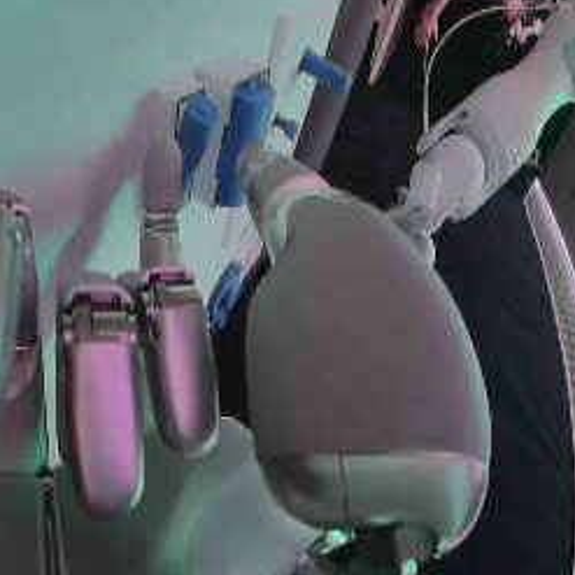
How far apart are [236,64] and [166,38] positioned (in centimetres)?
6.3

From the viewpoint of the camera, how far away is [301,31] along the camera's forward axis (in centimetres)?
21.7

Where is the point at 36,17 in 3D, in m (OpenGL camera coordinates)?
(-0.062, 0.056, -0.050)

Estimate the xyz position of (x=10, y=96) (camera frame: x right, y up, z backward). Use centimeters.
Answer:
(-7.2, 4.0, -5.4)

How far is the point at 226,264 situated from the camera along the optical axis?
348mm

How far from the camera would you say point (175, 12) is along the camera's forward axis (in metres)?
0.097

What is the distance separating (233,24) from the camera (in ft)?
0.441

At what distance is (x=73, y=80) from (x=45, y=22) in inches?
0.75

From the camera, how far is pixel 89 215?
0.107 metres

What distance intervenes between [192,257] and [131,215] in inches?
3.94

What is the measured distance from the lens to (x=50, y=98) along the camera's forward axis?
2.62 inches

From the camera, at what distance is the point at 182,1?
0.096 meters

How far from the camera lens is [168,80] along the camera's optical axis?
113 millimetres

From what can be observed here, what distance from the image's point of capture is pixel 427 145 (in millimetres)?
407

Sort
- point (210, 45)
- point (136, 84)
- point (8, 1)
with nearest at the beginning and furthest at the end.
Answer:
1. point (8, 1)
2. point (136, 84)
3. point (210, 45)

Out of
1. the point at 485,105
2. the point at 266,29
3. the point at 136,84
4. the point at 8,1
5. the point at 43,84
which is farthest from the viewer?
the point at 485,105

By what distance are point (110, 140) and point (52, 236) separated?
0.037 metres

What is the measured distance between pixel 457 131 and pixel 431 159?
6.3 centimetres

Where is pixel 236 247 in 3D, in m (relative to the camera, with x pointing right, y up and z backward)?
(-0.057, 0.036, -0.348)

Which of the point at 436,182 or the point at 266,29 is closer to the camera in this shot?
the point at 266,29

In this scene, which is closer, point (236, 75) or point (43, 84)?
point (43, 84)

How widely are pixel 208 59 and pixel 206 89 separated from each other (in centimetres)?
1.9

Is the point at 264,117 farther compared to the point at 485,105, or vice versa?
the point at 485,105
